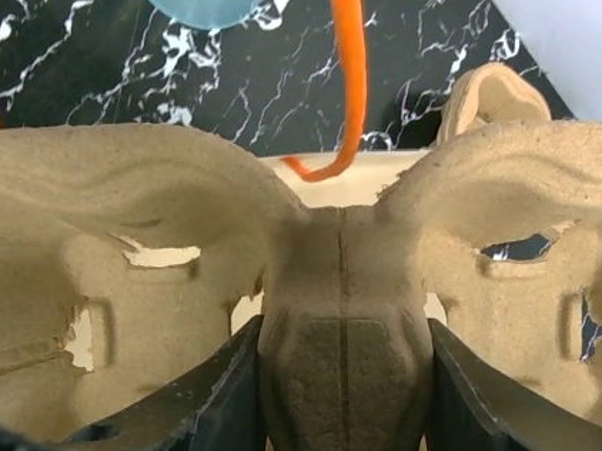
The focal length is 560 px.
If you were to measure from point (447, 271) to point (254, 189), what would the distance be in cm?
6.3

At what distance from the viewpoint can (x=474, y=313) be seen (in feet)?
0.496

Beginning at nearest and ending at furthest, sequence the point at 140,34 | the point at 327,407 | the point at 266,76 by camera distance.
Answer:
1. the point at 327,407
2. the point at 140,34
3. the point at 266,76

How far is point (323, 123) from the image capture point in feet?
1.554

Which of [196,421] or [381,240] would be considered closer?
[196,421]

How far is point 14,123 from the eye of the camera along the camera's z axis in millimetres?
374

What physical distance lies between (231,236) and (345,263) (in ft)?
0.131

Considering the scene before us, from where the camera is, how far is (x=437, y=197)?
111 mm

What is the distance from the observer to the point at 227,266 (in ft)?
0.501

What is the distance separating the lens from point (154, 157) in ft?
0.373

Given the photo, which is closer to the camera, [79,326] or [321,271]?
[321,271]

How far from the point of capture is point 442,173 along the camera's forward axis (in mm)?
109

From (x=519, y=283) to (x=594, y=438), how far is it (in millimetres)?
90

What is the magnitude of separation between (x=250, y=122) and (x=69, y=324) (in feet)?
1.007

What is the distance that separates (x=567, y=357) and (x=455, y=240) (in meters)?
0.047

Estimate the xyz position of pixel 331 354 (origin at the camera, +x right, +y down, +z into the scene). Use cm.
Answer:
(0.6, 2.6, 11.0)

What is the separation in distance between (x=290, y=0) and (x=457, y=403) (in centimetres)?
43.0

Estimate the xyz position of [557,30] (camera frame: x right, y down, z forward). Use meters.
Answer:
(0.256, -0.195, 0.546)

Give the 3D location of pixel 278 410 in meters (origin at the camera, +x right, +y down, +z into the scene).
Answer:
(-0.004, 0.037, 0.111)

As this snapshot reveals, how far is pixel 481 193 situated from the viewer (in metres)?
0.119

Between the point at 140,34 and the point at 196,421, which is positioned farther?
the point at 140,34

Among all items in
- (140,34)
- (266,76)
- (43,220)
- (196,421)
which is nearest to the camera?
(196,421)

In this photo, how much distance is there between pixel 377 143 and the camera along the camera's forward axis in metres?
0.496
